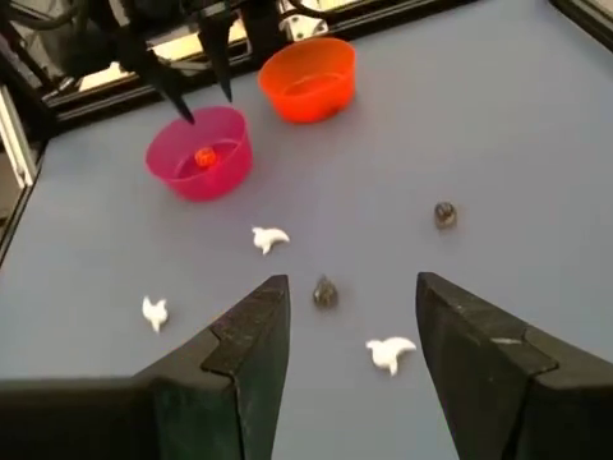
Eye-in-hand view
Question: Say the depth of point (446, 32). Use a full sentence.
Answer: The distance between the lens and point (446, 32) is 51.8 cm.

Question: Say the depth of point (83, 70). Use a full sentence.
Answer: The distance between the lens and point (83, 70) is 34.7 cm.

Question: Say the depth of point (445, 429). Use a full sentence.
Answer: The distance between the lens and point (445, 429) is 25.9 cm.

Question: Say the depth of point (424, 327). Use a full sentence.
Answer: The distance between the lens and point (424, 327) is 9.8 cm.

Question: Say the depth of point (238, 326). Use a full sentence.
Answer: The distance between the lens and point (238, 326) is 7.6 cm.

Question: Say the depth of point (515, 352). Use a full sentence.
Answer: The distance between the lens and point (515, 352) is 6.5 cm.

